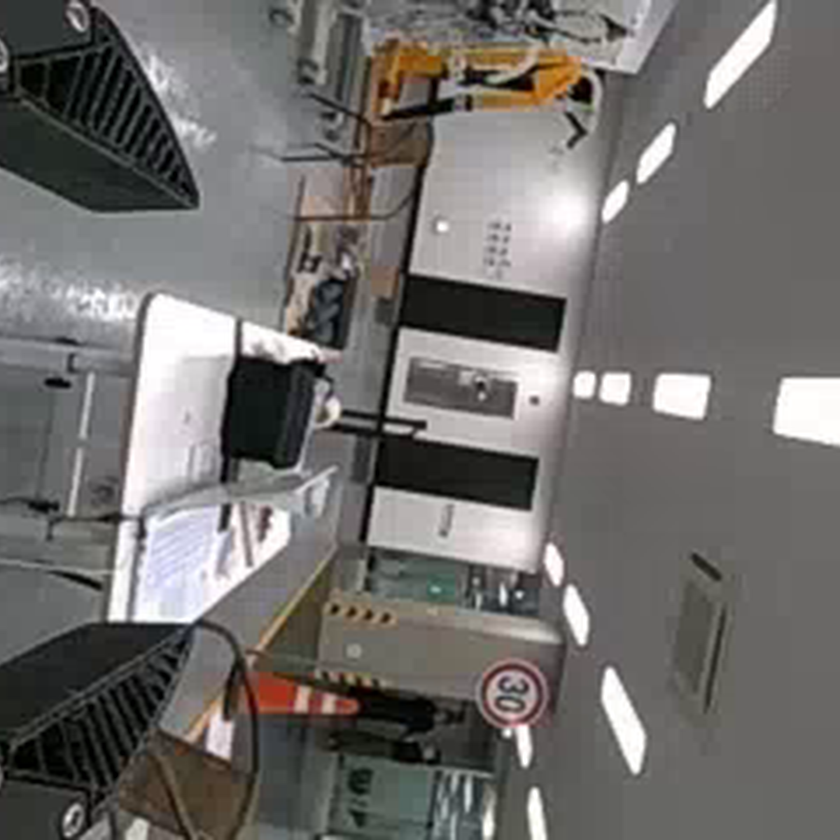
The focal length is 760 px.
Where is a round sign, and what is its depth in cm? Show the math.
Location: (512, 684)
Endpoints: (481, 694), (547, 694)
Span in the image = 547 - 481 = 66 px
True span ~ 45.6 cm
Depth = focal length * true span / span in the image = 760 * 45.6 / 66 = 525.1 cm
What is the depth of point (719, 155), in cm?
514.7
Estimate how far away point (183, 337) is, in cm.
122.8
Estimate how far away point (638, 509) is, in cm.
580.3
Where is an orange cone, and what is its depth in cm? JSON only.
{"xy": [285, 698], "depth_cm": 480.8}
